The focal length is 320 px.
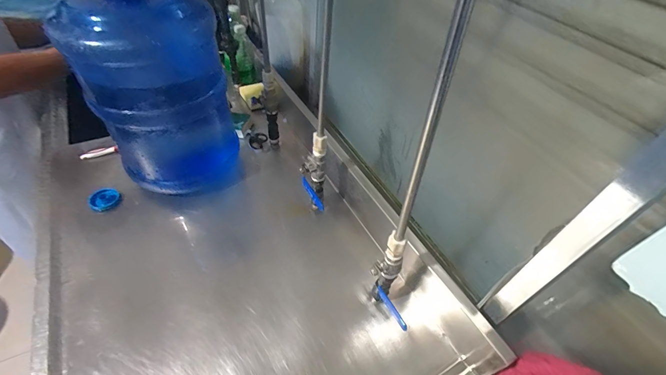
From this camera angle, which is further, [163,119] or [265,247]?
[265,247]

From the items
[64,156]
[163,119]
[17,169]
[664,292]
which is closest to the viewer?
[664,292]

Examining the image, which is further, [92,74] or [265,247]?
[265,247]

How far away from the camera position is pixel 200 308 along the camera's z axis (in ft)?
1.91

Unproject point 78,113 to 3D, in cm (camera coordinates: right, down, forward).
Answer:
(-70.3, -20.4, 89.2)

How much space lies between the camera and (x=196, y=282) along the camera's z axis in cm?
61.9

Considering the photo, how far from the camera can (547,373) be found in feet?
1.39

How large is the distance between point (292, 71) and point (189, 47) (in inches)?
18.14

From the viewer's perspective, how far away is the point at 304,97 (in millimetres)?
1084

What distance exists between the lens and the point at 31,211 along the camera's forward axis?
0.92m

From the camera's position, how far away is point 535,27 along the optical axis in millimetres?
576

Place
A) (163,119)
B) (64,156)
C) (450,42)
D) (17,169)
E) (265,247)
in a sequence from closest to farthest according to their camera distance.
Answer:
(450,42), (163,119), (265,247), (64,156), (17,169)

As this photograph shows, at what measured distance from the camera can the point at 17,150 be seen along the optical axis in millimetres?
825

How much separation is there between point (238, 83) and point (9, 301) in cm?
130.1

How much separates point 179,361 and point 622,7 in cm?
84.9

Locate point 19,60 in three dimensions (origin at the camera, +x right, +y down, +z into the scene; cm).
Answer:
(-66.3, -26.8, 68.4)

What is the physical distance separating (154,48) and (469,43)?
0.59m

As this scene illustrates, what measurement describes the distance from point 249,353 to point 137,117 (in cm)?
45.7

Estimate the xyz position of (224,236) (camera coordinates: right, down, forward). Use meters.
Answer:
(-0.231, 0.104, 0.690)

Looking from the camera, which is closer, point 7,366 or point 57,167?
point 57,167

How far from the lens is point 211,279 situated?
24.68 inches

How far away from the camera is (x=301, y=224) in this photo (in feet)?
2.35

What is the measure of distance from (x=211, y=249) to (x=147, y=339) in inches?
7.56
